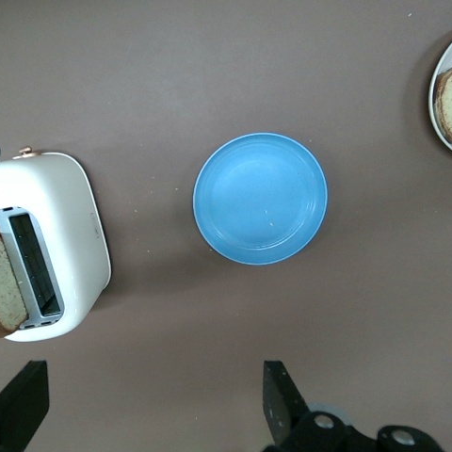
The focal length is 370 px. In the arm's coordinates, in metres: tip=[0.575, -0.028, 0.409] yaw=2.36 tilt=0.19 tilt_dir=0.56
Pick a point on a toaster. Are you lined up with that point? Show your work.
Toaster: at (73, 217)
Spot straight below the gripper: (184, 196)
Offset right in the picture ~ -0.136 m
Offset up in the picture ~ -0.002 m
Picture right, in the arm's axes = (cos(yaw), sin(yaw)) = (cos(2.36), sin(2.36)) = (-0.710, 0.704)
Picture up, in the arm's axes = (-sin(yaw), cos(yaw)) = (-0.704, -0.710)
Move = offset right * picture right + offset up * picture up = -0.136 * (-0.710, 0.704) + (-0.002) * (-0.704, -0.710) = (0.098, -0.094) m
Goal = tip + move = (0.575, -0.028) + (0.098, -0.094) = (0.673, -0.122) m
Distance to move = sqrt(0.098**2 + (-0.094)**2) = 0.136 m
Lined up (within 0.02 m)? 0.136 >= 0.02, so no
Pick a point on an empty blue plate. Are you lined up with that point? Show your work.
Empty blue plate: at (259, 199)
Spot straight below the gripper: (184, 196)
Offset right in the picture ~ 0.114 m
Offset up in the picture ~ -0.004 m
Picture right, in the arm's axes = (cos(yaw), sin(yaw)) = (cos(2.36), sin(2.36)) = (-0.710, 0.704)
Picture up, in the arm's axes = (-sin(yaw), cos(yaw)) = (-0.704, -0.710)
Move = offset right * picture right + offset up * picture up = 0.114 * (-0.710, 0.704) + (-0.004) * (-0.704, -0.710) = (-0.078, 0.083) m
Goal = tip + move = (0.575, -0.028) + (-0.078, 0.083) = (0.497, 0.055) m
Distance to move = sqrt((-0.078)**2 + 0.083**2) = 0.114 m
Lined up (within 0.02 m)? 0.114 >= 0.02, so no
